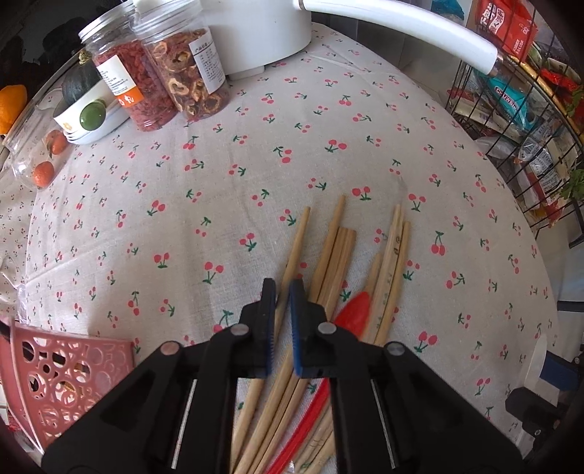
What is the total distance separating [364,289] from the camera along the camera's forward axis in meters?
0.121

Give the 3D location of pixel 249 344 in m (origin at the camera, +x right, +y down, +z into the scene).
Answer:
(-0.012, 0.041, 0.072)

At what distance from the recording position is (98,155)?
0.649ft

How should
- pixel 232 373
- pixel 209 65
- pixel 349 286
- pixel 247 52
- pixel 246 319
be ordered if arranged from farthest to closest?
pixel 247 52, pixel 209 65, pixel 349 286, pixel 246 319, pixel 232 373

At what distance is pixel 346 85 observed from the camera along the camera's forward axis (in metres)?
0.194

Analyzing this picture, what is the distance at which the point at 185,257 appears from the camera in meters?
0.142

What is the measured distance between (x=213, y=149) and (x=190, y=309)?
12.6 cm

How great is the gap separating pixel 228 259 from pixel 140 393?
0.100 m

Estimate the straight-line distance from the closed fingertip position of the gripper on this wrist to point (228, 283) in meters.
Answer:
0.033

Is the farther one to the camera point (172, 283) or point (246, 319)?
point (172, 283)

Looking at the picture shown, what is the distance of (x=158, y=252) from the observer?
145mm

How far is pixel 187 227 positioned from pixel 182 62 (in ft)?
0.446

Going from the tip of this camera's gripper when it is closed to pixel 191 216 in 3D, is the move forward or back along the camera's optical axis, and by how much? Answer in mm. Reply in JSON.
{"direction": "forward", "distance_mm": 23}

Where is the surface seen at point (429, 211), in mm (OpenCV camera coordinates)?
(106, -13, 136)

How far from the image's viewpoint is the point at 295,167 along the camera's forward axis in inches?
6.28

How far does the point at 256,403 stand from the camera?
100mm

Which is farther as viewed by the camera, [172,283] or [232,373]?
[172,283]

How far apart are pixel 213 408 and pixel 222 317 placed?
0.087m

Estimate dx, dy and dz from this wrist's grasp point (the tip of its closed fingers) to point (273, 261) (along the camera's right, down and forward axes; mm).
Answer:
(-5, -15, 6)

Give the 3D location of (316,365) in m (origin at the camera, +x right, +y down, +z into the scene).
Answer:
(0.011, 0.045, 0.064)

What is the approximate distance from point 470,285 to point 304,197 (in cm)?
13.6

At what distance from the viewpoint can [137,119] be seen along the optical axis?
0.180 m

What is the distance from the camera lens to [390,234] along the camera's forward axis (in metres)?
0.131

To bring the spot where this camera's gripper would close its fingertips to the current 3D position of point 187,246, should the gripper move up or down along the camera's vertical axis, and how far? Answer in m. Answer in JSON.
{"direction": "up", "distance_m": 0.023}

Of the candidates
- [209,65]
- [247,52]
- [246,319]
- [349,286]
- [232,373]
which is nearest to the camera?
[232,373]

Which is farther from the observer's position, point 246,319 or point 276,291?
point 276,291

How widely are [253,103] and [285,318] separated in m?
0.190
